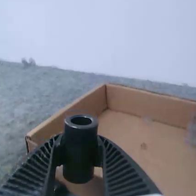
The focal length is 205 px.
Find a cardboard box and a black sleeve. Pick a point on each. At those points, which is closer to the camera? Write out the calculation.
Cardboard box: pixel (156, 107), depth: about 27.0 cm
Black sleeve: pixel (79, 154), depth: about 10.9 cm
Comparison: 10.9 < 27.0
Answer: black sleeve
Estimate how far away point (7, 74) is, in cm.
44.6
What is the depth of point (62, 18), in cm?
43.7
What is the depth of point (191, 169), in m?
0.206
